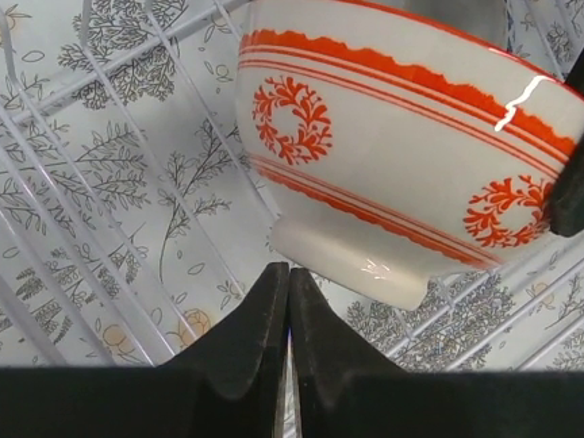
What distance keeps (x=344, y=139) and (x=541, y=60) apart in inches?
9.66

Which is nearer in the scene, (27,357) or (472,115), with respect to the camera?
(472,115)

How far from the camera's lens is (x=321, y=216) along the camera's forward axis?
13.3cm

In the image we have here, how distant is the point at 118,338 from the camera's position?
0.855 feet

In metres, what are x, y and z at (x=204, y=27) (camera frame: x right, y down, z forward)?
(-0.042, -0.093, 0.255)

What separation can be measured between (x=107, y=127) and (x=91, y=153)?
14 millimetres

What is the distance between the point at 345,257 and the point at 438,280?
18.8 centimetres

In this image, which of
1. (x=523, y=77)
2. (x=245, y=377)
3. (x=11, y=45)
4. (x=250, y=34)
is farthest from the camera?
(x=11, y=45)

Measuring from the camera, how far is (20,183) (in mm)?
239

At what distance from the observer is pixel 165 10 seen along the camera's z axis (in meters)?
0.250

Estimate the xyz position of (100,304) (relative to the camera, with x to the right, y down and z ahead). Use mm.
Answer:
(-93, 42, 257)

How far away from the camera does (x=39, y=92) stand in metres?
0.239

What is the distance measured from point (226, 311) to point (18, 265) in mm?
101

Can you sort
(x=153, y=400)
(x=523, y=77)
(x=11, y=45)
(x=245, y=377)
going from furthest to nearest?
(x=11, y=45), (x=523, y=77), (x=245, y=377), (x=153, y=400)

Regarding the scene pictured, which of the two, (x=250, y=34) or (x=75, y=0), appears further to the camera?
(x=75, y=0)

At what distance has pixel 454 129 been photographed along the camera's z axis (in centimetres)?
10.9

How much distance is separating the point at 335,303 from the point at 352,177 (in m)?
0.178

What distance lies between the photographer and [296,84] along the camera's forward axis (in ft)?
0.400

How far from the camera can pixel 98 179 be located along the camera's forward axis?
25.0 cm

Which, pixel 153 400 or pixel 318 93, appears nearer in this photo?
pixel 153 400

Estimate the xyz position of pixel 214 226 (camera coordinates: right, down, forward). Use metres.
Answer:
(-0.039, 0.004, 0.267)

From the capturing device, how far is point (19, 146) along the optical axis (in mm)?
239

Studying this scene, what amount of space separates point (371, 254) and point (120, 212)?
0.159 metres
